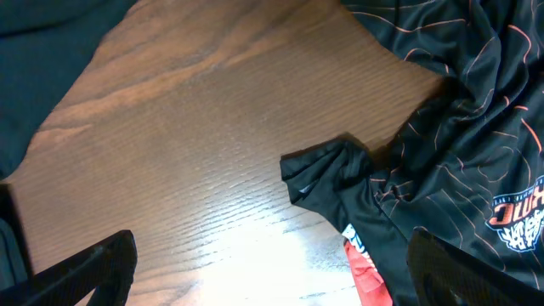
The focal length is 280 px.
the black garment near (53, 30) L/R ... Left.
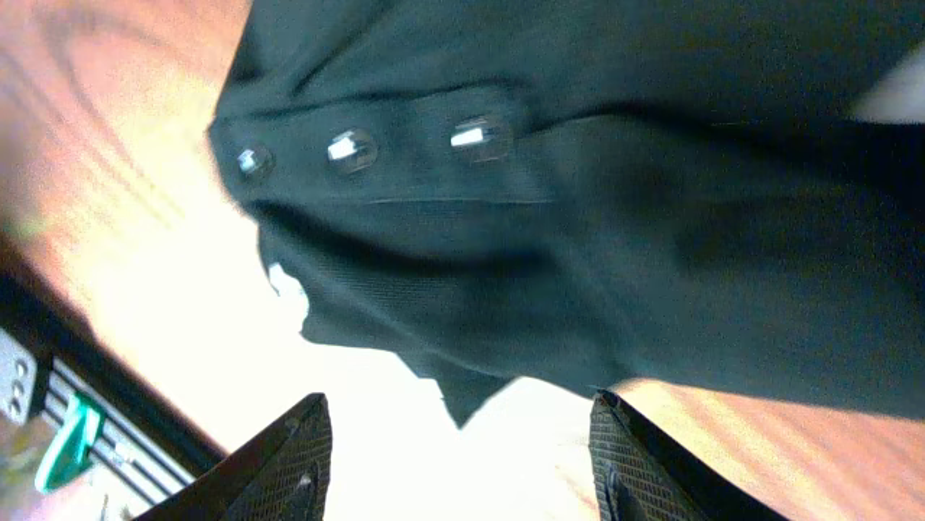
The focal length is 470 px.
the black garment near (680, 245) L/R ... Right.
